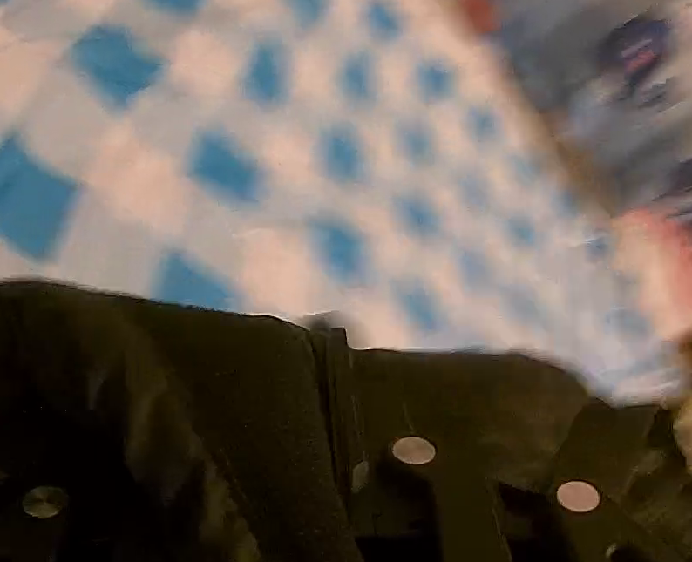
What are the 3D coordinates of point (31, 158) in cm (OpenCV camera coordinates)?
(-15.3, -5.7, 22.5)

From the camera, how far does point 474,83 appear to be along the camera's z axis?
711 millimetres

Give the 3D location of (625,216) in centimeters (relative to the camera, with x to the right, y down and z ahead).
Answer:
(76.2, -15.2, 131.6)

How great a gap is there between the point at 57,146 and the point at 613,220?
101.5 cm

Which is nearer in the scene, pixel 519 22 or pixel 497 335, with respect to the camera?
pixel 497 335

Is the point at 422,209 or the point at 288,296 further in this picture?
the point at 422,209

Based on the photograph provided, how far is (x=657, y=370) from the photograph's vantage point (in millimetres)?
1020

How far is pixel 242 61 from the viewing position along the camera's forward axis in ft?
1.28

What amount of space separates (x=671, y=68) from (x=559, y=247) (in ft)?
1.80

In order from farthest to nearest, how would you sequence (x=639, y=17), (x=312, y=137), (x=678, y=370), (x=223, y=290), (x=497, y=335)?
(x=678, y=370)
(x=639, y=17)
(x=497, y=335)
(x=312, y=137)
(x=223, y=290)

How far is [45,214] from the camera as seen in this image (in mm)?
227

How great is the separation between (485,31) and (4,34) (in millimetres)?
934

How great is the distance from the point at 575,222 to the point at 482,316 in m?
0.36

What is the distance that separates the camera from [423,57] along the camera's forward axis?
0.64 m

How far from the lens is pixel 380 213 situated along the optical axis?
51.0cm

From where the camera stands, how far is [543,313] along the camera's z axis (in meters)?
0.71

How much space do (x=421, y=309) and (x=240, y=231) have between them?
0.22m

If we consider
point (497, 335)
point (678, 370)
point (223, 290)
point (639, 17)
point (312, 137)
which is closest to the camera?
point (223, 290)

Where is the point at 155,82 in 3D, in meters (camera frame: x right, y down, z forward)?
(-0.121, -0.126, 0.312)

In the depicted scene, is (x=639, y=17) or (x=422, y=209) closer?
(x=422, y=209)

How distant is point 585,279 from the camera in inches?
33.78

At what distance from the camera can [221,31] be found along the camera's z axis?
1.227 feet

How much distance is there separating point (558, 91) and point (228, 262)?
89.2 centimetres
